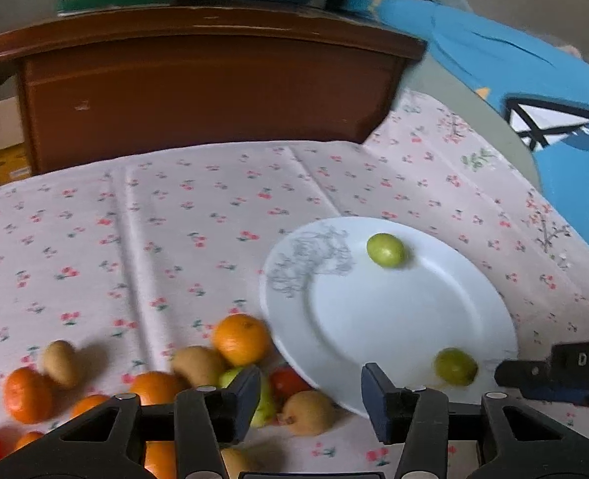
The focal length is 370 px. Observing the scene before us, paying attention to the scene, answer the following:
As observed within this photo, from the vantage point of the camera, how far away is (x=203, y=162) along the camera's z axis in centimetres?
39.3

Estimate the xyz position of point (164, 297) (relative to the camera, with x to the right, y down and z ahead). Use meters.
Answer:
(-0.093, 0.040, 0.249)

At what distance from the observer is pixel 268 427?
0.622ft

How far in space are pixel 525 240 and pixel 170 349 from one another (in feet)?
1.118

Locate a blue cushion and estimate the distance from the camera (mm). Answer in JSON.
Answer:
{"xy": [555, 124], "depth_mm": 279}

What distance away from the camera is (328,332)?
0.802ft

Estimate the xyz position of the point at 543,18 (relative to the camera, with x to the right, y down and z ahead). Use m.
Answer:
(0.729, -0.705, 0.783)

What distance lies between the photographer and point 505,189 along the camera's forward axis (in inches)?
13.51

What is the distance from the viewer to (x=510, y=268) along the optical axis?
0.340 meters

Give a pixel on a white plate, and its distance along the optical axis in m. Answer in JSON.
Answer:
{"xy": [402, 307], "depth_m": 0.276}

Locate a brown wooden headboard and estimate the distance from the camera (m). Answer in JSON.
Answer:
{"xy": [209, 85], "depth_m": 0.370}

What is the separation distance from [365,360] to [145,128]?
32.4 cm

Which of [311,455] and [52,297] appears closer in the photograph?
[311,455]

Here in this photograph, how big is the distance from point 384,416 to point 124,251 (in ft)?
0.817

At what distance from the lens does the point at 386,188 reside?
0.424 m

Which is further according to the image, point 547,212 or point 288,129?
point 288,129

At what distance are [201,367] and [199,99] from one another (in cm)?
29.6

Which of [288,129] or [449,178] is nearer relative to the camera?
[449,178]

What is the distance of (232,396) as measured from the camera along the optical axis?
0.101m

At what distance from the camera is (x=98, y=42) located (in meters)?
0.284
